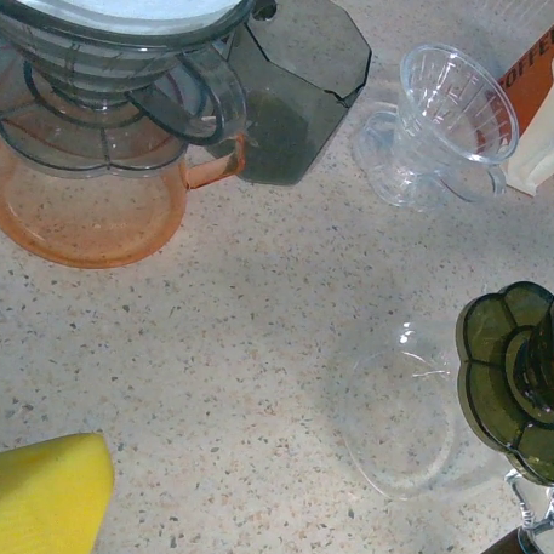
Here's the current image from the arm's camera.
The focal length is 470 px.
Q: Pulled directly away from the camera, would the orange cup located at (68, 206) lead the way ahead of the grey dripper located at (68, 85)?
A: Yes.
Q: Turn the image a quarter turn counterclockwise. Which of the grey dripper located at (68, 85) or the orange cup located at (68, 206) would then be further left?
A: The grey dripper.
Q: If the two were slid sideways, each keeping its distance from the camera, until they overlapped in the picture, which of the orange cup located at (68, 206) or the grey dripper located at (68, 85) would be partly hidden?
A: The orange cup.
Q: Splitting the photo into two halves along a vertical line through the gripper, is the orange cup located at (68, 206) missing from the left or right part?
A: Right.
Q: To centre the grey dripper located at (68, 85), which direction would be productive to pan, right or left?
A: Left.
